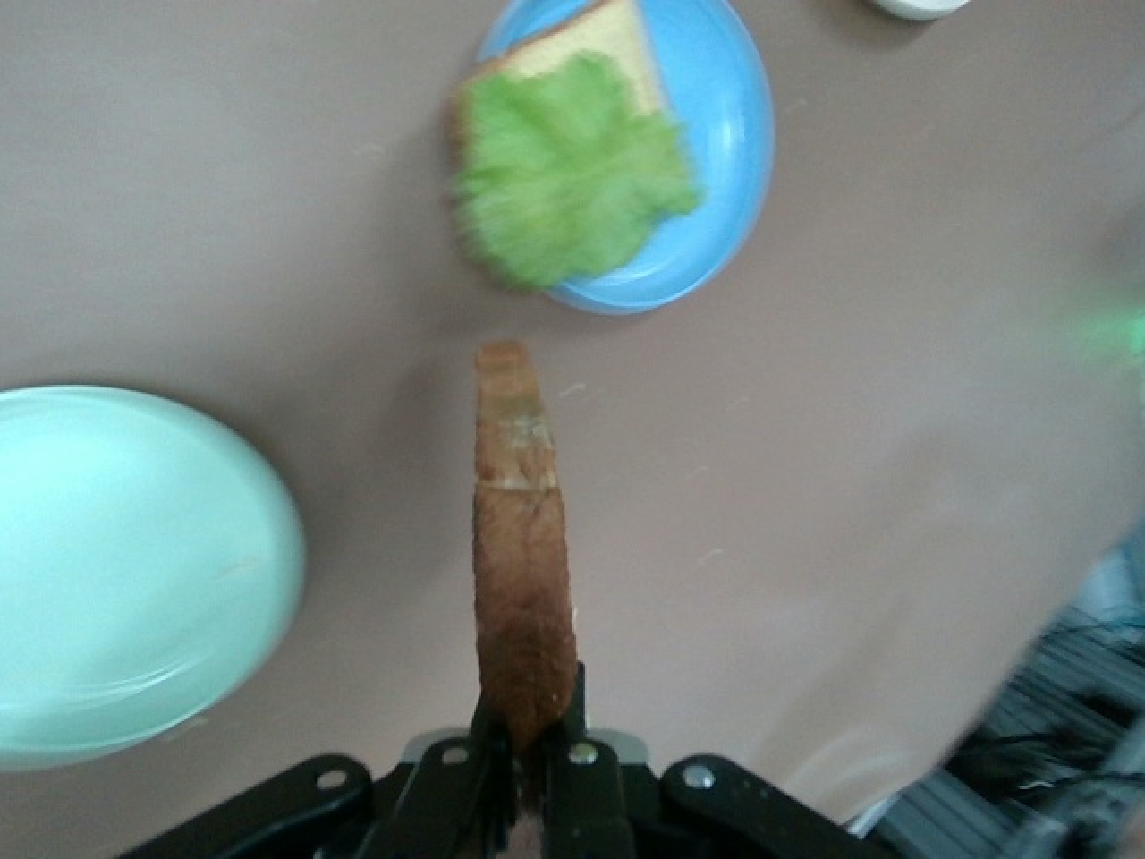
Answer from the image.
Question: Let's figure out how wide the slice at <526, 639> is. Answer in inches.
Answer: 0.6 in

